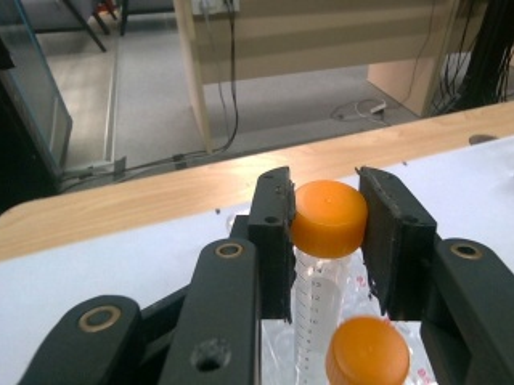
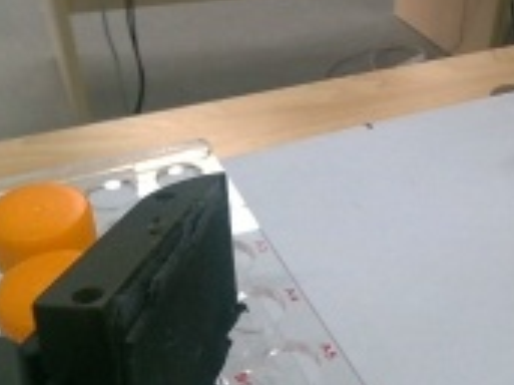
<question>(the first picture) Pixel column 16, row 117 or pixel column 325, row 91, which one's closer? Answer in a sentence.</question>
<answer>Pixel column 16, row 117 is nearer.</answer>
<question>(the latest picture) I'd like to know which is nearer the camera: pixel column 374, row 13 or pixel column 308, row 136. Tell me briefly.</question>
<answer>pixel column 308, row 136</answer>
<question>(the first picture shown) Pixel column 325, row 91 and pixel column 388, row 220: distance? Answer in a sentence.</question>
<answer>I'd say 2.19 m.</answer>
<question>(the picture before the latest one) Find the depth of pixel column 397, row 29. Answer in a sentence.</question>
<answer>Pixel column 397, row 29 sits about 1.46 m away.</answer>
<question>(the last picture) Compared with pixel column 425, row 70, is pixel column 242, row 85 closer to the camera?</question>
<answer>no</answer>
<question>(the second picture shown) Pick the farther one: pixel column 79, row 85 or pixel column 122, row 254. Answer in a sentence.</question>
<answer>Pixel column 79, row 85 is deeper.</answer>
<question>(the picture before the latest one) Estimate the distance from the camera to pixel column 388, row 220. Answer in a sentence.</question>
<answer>It's roughly 0.08 m from the lens.</answer>
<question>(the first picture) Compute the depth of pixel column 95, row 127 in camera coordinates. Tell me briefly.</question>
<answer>Maybe 1.94 m.</answer>
